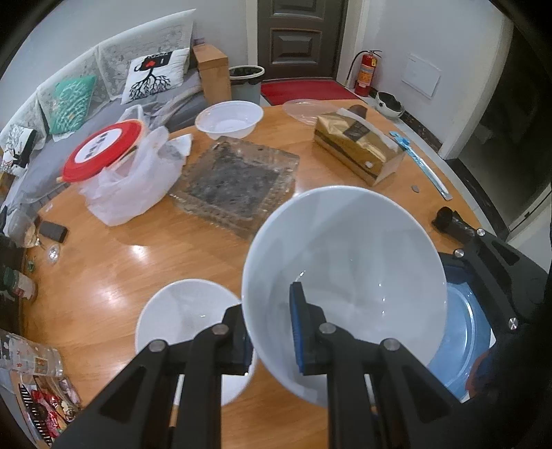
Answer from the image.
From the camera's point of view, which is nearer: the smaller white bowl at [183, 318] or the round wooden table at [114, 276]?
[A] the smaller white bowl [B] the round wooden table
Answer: [A]
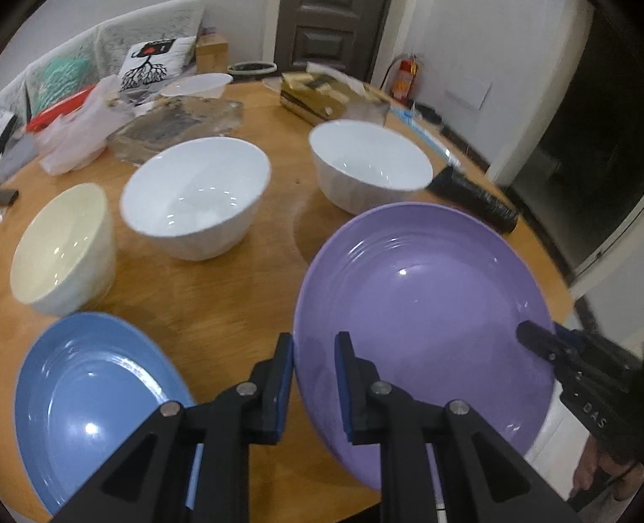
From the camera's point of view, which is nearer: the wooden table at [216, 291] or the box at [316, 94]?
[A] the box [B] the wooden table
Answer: [B]
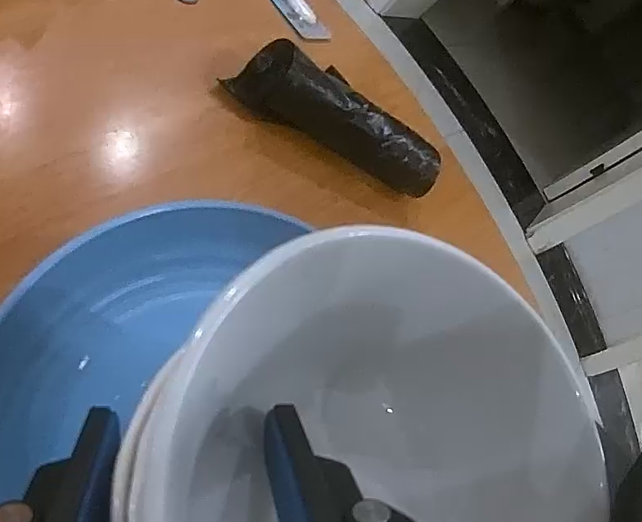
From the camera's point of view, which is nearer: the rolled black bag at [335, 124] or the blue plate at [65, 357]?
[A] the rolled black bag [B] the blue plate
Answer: [B]
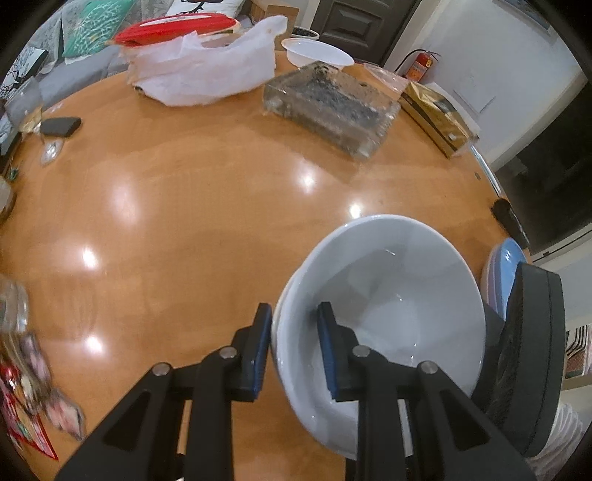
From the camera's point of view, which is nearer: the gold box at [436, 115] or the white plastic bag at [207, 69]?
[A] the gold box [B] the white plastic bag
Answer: [B]
